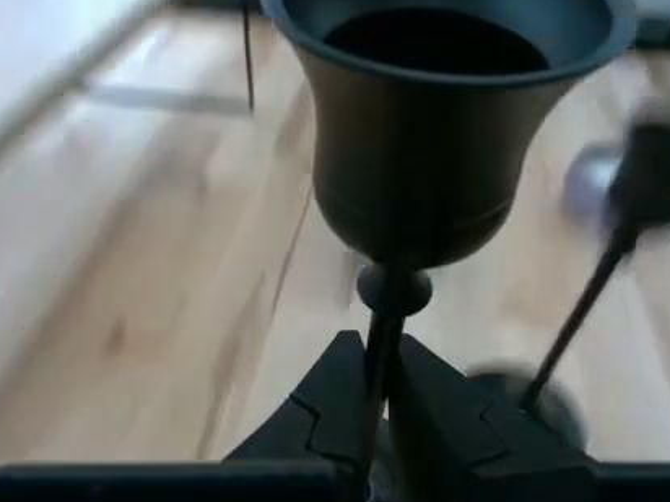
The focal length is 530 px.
### How far back is the spot at (106,343) relative to the black candlestick located at (443,121), as seen by the camera in meters? Digits only.
0.267

### Work out how far the spot at (54,181) is from the camera's viewpoint. Report lengths in meters. Digits only.
0.436

### How much deeper does the spot at (247,65) sit in the image than the spot at (191,186) in meters? Digits only.
0.153

### In this picture, how far from the camera is the spot at (443,12) in meters? Digits only.
0.085

